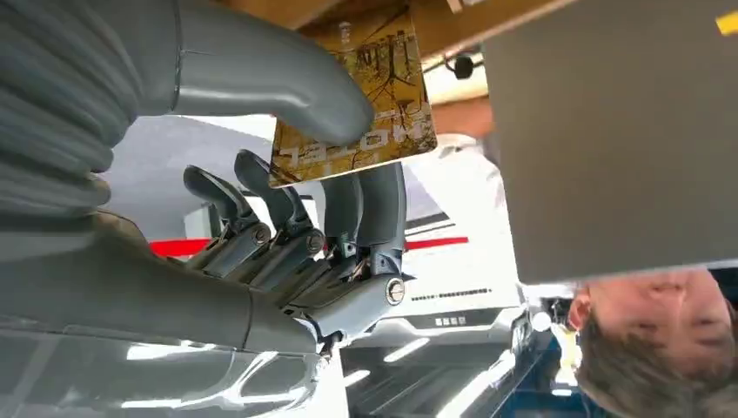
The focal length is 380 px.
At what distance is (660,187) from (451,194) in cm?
34.1

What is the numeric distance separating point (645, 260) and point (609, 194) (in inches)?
1.89

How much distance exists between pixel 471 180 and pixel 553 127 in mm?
259

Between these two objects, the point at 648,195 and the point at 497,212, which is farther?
the point at 497,212

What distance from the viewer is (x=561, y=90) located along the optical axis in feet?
0.958

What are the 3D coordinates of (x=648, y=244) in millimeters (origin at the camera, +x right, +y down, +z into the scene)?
(169, 20, 225)

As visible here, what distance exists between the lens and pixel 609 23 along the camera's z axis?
28.9 cm

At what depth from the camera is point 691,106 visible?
240 mm

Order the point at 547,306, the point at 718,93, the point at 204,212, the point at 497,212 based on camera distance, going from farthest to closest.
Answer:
1. the point at 204,212
2. the point at 547,306
3. the point at 497,212
4. the point at 718,93

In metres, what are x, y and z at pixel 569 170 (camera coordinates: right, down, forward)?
(0.143, -0.030, 0.267)

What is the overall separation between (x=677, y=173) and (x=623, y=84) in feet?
0.256

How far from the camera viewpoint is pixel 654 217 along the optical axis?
0.751 ft

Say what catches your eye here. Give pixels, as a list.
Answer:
- card (397,94)

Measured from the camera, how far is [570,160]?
10.62 inches

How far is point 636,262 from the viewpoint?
0.225m

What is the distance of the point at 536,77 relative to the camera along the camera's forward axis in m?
0.307

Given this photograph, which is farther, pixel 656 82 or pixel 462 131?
pixel 462 131

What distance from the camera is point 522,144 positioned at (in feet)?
0.965
